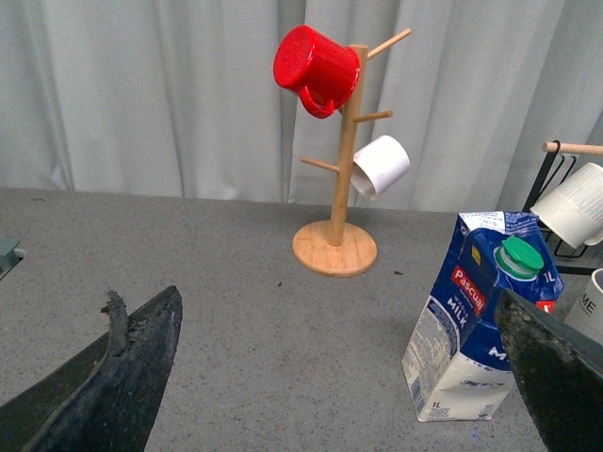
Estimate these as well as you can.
<question>Along the gripper's pointing direction, would the red mug at (313, 66) lie beyond a 20 centimetres advance? Format: JSON</question>
<answer>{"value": true}</answer>
<question>In image space from the wrist cam, does the gripper go up or down toward the red mug at (313, 66)? Format: JSON</question>
<answer>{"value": "up"}</answer>
<question>How much further along its pointing direction must the tool tip go to reach the level of the small white cup at (382, 162)? Give it in centimeters. Format: JSON</question>
<answer>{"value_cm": 39.6}</answer>
<question>Exercise: find the lateral displacement from the fingertips to the small white cup at (382, 162). Give it in centimeters. Format: JSON Count left as positive.</question>
<answer>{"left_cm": -9.8}</answer>
